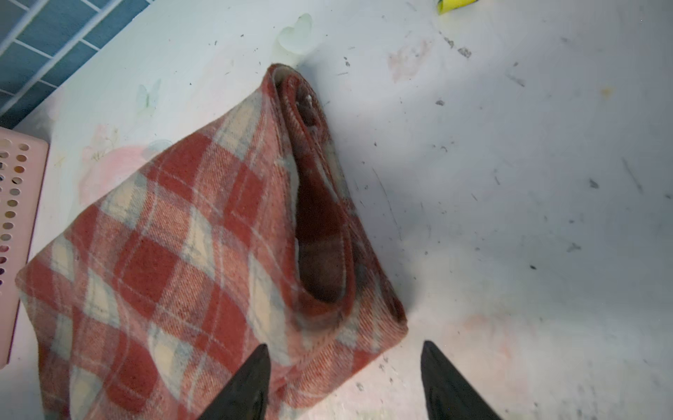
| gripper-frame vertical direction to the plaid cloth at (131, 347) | down |
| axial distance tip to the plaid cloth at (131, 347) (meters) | 0.072 |
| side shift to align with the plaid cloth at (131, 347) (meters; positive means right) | -0.175 |
